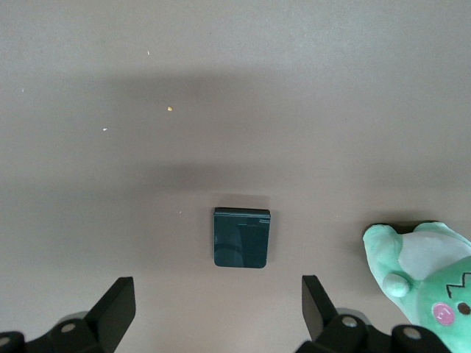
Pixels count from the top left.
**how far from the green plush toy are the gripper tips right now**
22.5 cm.

